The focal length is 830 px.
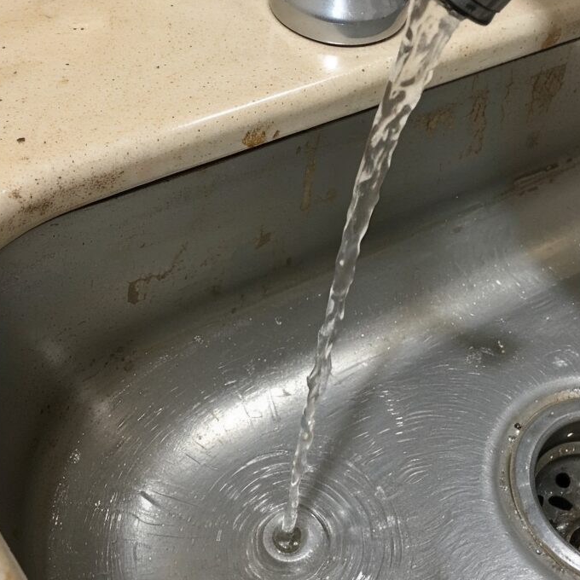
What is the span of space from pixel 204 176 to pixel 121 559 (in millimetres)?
213

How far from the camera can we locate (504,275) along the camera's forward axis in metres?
0.61

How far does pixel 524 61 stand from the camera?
1.70 feet

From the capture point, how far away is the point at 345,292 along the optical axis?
46 cm

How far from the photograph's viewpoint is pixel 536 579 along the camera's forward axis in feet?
1.60

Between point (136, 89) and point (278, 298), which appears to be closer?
point (136, 89)

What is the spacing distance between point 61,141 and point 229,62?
101 mm

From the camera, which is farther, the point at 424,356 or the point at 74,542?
the point at 424,356

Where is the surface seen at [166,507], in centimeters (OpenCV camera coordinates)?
(-7, 13, 49)

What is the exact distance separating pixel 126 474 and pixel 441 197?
28 centimetres

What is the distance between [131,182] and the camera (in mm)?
407

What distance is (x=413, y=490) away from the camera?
0.51 meters

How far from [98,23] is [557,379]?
0.38 metres

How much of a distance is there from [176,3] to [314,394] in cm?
24

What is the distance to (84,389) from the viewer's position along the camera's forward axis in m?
0.50

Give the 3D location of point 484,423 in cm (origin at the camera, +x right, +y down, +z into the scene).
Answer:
(13, 9, 55)

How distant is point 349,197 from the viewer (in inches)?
20.3

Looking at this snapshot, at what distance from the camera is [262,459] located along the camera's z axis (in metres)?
0.52

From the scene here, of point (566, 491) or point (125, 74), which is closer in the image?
point (125, 74)

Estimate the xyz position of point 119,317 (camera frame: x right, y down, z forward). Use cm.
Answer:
(-10, 2, 49)

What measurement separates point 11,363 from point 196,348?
124mm
